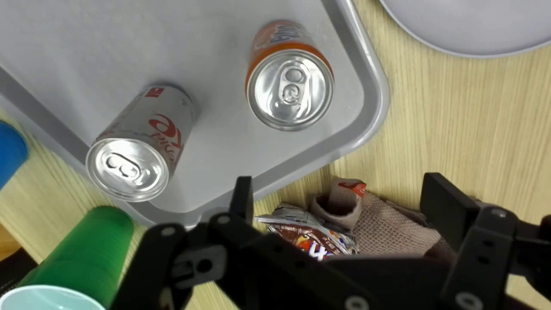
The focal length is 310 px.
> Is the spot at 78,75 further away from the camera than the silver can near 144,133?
yes
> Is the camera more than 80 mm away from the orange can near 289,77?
yes
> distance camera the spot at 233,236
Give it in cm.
10.2 cm
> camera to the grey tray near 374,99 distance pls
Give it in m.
0.298 m
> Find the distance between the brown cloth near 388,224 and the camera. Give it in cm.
35.8 cm
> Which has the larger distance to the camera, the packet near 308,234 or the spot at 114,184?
the packet near 308,234
